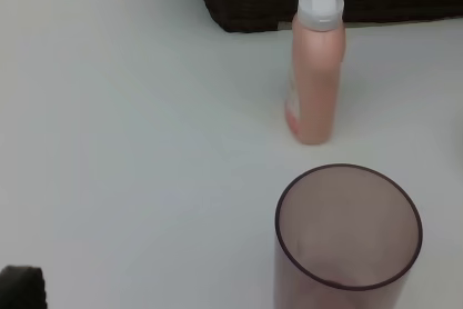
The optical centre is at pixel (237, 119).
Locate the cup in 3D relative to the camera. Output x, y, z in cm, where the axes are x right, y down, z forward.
(6.1, 5.8, 36.9)
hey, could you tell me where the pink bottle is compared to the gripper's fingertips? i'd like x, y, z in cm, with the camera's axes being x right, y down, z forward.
(4.6, -8.6, 28.3)
